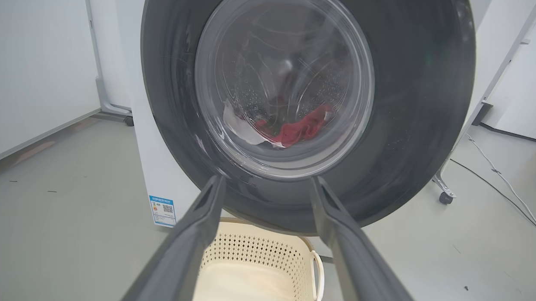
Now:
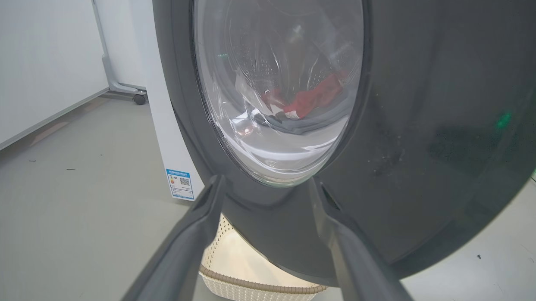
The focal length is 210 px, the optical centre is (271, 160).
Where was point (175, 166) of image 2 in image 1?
[158, 192]
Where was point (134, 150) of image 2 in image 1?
[120, 173]
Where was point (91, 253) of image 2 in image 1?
[64, 282]
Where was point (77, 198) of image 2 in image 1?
[55, 222]
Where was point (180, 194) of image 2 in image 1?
[163, 221]
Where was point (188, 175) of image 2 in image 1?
[171, 202]
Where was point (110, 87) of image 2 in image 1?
[102, 108]
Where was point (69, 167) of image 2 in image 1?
[51, 188]
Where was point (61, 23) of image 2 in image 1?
[59, 46]
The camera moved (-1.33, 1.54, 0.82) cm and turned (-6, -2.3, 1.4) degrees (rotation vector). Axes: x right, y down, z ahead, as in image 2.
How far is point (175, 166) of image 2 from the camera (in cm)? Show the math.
Match in image 1: (158, 192)
Lens distortion: small
With the camera's turn undone = (158, 192) rotated by (6, 2.3, -1.4) degrees = (170, 172)
Shift in y = 172 - 166 = 6 px, too small to triangulate
Estimated depth ≈ 50.7 cm
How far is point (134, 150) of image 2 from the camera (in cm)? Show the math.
Match in image 1: (120, 173)
Lens distortion: small
With the camera's turn undone = (120, 173) rotated by (6, 2.3, -1.4) degrees = (133, 154)
Shift in y = 154 - 150 = 4 px, too small to triangulate
Estimated depth ≈ 66.7 cm
